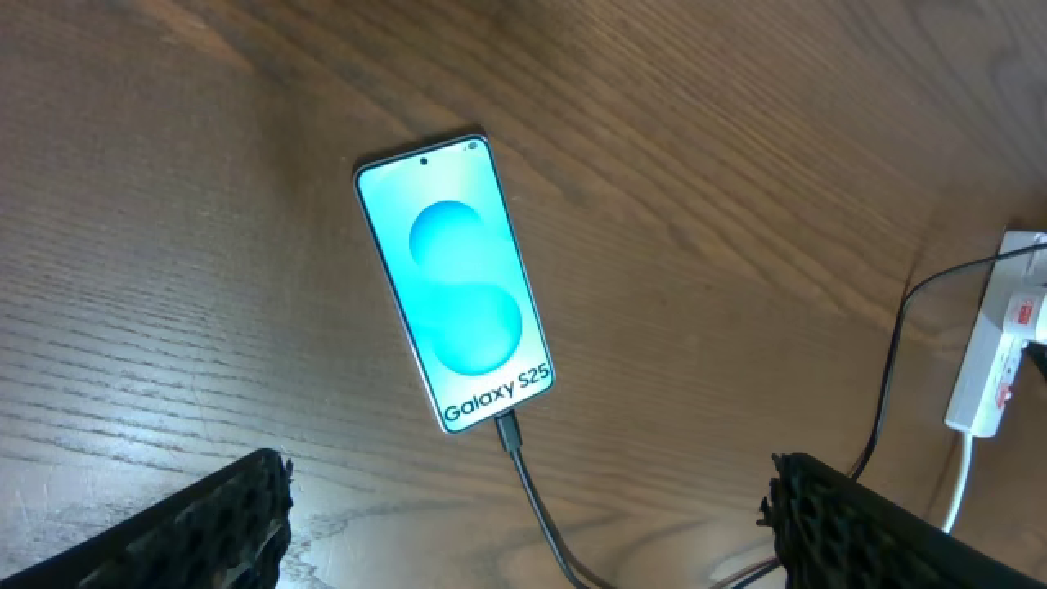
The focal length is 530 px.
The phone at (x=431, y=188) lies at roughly 25.7 centimeters from the camera.
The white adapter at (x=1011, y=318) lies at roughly 49.4 centimeters from the camera.
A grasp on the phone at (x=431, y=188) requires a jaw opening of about 6.7 centimeters.
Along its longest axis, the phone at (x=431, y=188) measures 14.4 centimeters.
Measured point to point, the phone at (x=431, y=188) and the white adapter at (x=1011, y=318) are 55.9 centimeters apart.
